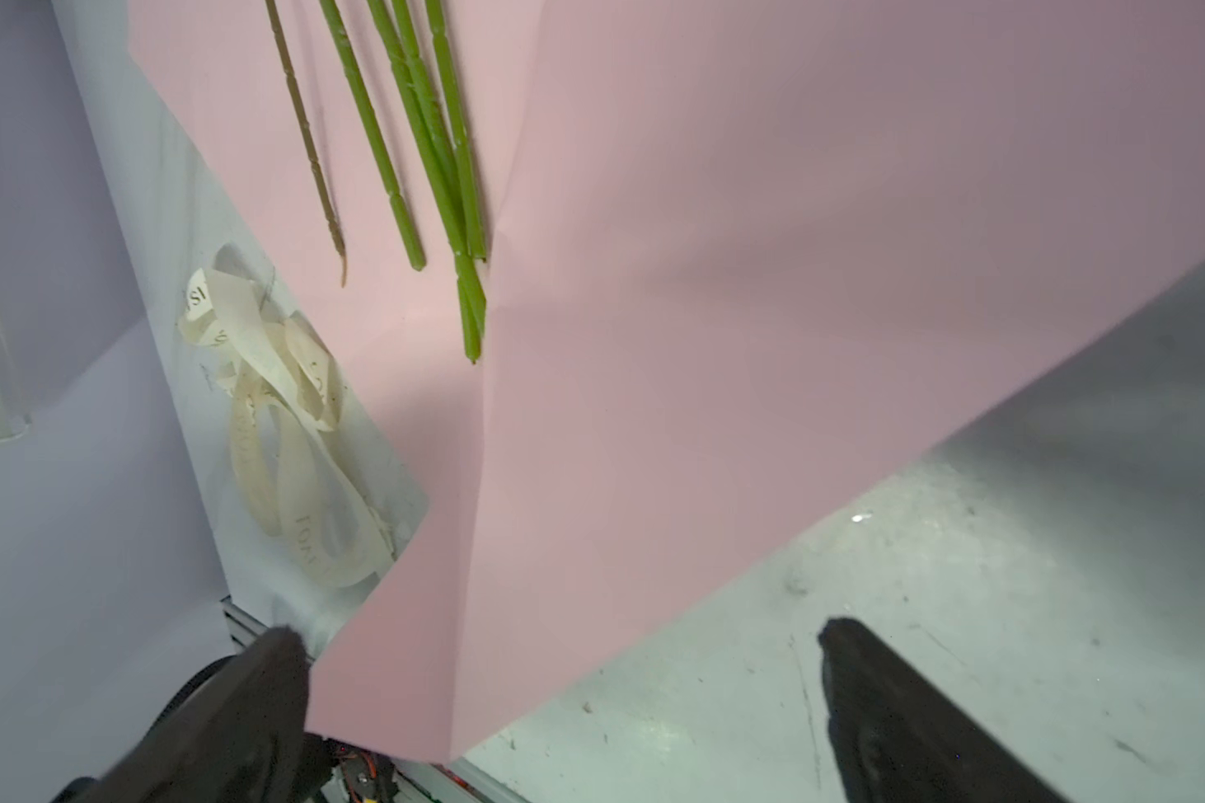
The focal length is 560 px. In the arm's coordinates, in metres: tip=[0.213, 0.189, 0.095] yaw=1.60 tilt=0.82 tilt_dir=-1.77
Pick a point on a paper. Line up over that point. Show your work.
Paper: at (887, 110)
Where the gripper would land: (761, 473)
Gap right in the picture ≈ 0.016 m
Gap up in the picture ≈ 0.084 m
Picture right, in the arm's axes = (cos(yaw), sin(yaw)) = (cos(1.60), sin(1.60)) = (-0.029, 1.000)
Picture up, in the arm's axes = (-sin(yaw), cos(yaw)) = (-1.000, -0.029)
Move = gap right × picture right + gap up × picture up = 0.016 × (-0.029, 1.000) + 0.084 × (-1.000, -0.029) = (-0.084, 0.014) m
New position = tip + move = (0.213, 0.189) + (-0.084, 0.014) = (0.129, 0.203) m
Distance to move = √((-0.084)² + 0.014²) = 0.085 m
Already lined up (within 0.02 m)? 0.085 ≥ 0.02, so no
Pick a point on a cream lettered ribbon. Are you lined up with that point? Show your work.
Cream lettered ribbon: at (277, 374)
Where the gripper would land: (761, 473)
Gap right in the picture ≈ -0.292 m
Gap up in the picture ≈ -0.046 m, ignoring height (the point only appears above the landing spot because of the viewpoint)
Picture right, in the arm's axes = (cos(yaw), sin(yaw)) = (cos(1.60), sin(1.60)) = (-0.029, 1.000)
Picture up, in the arm's axes = (-sin(yaw), cos(yaw)) = (-1.000, -0.029)
Move = gap right × picture right + gap up × picture up = -0.292 × (-0.029, 1.000) + (-0.046) × (-1.000, -0.029) = (0.054, -0.291) m
New position = tip + move = (0.213, 0.189) + (0.054, -0.291) = (0.267, -0.102) m
Distance to move = √(0.054² + (-0.291)²) = 0.296 m
Lined up (within 0.02 m)? 0.296 ≥ 0.02, so no
